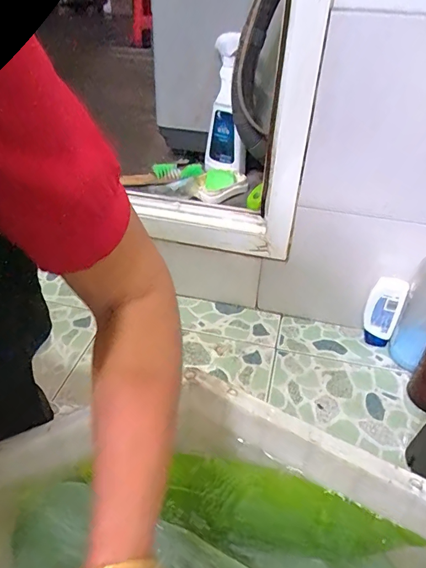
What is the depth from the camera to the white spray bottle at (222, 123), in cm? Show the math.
Opposite edges: (226, 32), (226, 169)
Actual span across the line of sight ≈ 26.4 cm
Apparent span = 169 - 32 = 137 px
Focal length ≈ 410 px
Depth = focal length * actual span / apparent span = 410 * 26.4 / 137 = 79.0 cm
